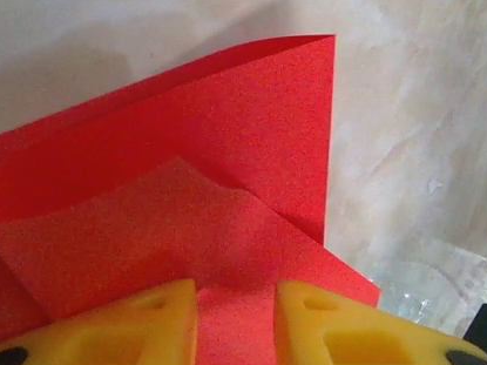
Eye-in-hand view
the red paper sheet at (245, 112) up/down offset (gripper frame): 1.5 in up.
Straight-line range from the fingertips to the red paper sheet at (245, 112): 1.6 in.
